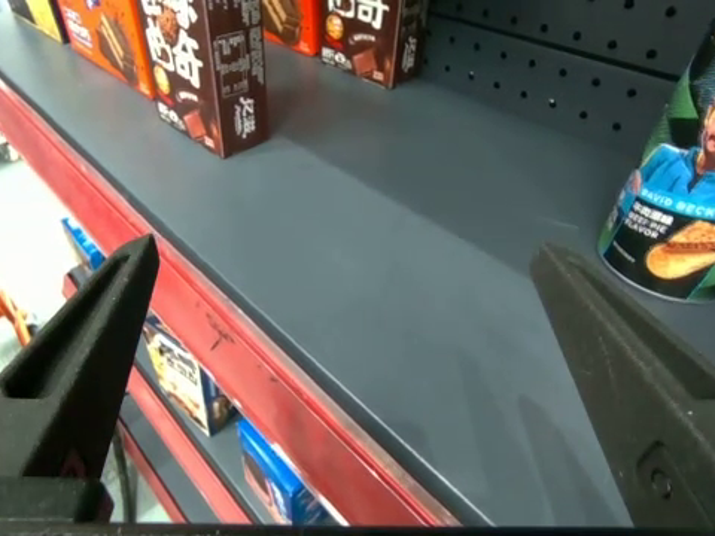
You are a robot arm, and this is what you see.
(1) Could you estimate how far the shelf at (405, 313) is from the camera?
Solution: ~10.4 inches
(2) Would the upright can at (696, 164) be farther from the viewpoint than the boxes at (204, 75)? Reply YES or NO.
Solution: NO
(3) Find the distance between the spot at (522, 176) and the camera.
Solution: ~14.4 inches
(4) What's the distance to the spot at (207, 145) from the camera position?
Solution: ~14.4 inches
